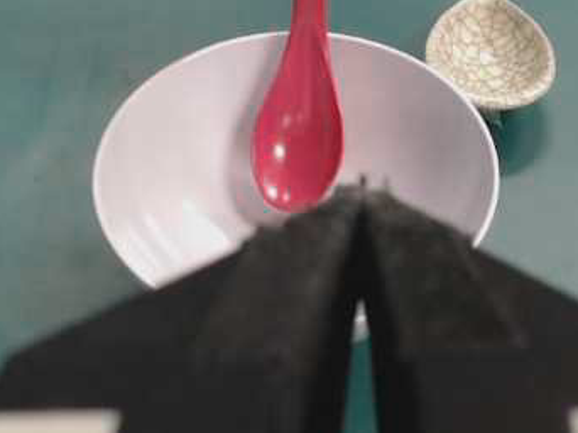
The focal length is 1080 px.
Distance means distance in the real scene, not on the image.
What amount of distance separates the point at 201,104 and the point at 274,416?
1.241ft

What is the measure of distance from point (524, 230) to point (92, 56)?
0.722 ft

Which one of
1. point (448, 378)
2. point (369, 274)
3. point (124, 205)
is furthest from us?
point (124, 205)

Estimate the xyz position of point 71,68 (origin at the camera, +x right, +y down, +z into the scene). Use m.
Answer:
(-0.102, -0.070, 0.510)

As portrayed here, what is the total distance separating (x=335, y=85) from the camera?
436 millimetres

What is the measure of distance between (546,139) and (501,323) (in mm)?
420

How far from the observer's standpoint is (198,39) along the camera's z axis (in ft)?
1.72

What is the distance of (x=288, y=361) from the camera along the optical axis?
0.232 ft

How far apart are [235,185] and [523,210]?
12.2 centimetres

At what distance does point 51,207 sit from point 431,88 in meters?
0.16

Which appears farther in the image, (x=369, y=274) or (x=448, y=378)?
(x=369, y=274)

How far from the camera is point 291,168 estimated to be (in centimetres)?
41.5

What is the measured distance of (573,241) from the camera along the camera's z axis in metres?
0.44

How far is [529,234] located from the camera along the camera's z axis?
0.44m

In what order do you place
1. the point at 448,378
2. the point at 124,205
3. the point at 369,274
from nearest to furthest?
the point at 448,378 → the point at 369,274 → the point at 124,205

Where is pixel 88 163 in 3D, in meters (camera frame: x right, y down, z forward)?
(-0.086, -0.023, 0.468)

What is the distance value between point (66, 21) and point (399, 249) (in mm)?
465

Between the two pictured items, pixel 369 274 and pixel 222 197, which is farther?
pixel 222 197

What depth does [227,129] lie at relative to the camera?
17.48 inches

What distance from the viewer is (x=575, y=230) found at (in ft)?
1.46

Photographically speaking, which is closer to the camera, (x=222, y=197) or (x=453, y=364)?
(x=453, y=364)

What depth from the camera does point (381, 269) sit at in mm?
92

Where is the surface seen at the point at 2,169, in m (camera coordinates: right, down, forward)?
(-0.122, -0.020, 0.466)
